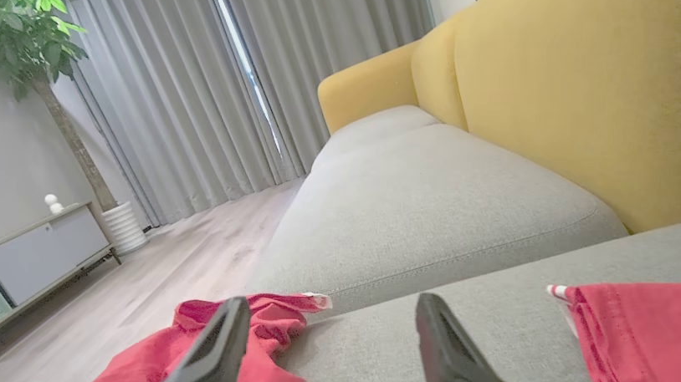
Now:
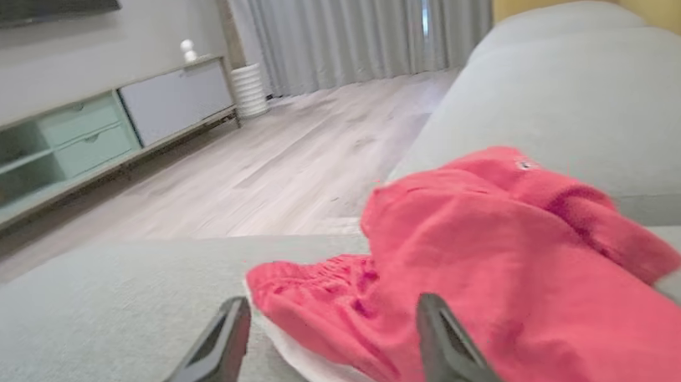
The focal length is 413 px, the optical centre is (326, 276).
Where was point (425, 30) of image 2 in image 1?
[278, 148]
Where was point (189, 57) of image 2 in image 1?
[55, 209]
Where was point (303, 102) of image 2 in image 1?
[180, 228]
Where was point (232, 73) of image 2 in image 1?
[104, 215]
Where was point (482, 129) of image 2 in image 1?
[306, 237]
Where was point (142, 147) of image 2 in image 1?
[13, 307]
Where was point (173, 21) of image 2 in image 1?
[33, 179]
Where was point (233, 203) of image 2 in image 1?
[120, 342]
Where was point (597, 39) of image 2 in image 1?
[396, 143]
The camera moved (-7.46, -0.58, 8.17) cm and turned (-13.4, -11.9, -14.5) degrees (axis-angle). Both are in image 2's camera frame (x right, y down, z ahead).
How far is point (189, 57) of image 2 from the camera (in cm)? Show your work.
Match in image 1: (55, 209)
Lens distortion: small
Corrected for the turn = (55, 209) rotated by (13.4, 11.9, 14.5) degrees = (183, 62)
Parallax in x = 183 − 189 = -6 px, too small to triangulate
Depth by eye ≈ 277.6 cm
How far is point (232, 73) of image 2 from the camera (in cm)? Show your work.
Match in image 1: (104, 215)
Lens distortion: small
Corrected for the turn = (104, 215) rotated by (13.4, 11.9, 14.5) degrees = (226, 77)
Parallax in x = 226 − 232 = -6 px, too small to triangulate
Depth by eye ≈ 298.9 cm
